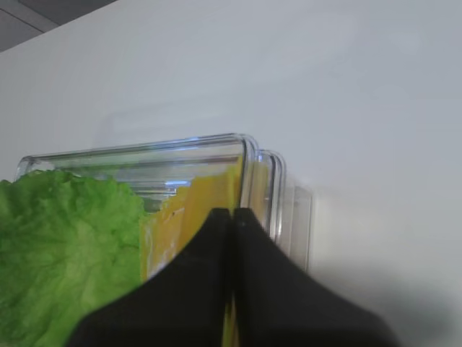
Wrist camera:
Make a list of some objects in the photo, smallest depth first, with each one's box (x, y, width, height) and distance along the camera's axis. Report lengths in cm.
1. yellow cheese slice: [140, 163, 101, 117]; 19.9 cm
2. clear plastic container: [17, 134, 293, 136]; 22.2 cm
3. green lettuce leaf: [0, 171, 144, 176]; 24.2 cm

